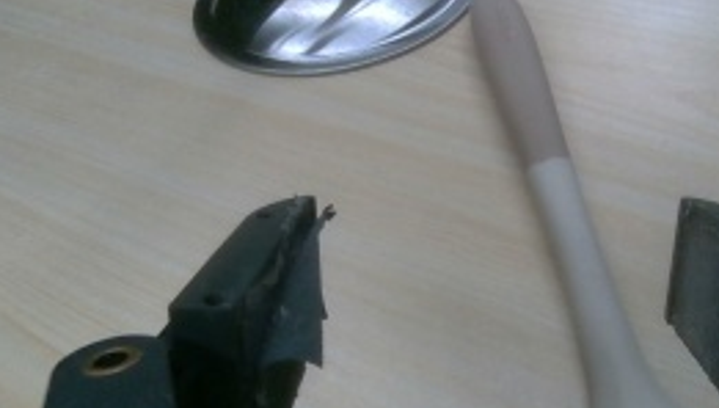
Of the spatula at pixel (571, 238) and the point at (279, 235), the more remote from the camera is the spatula at pixel (571, 238).
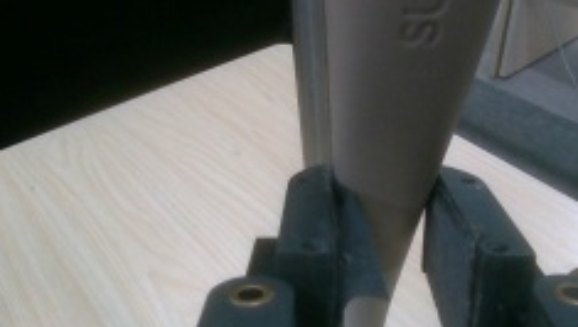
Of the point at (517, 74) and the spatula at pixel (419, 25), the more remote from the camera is the point at (517, 74).
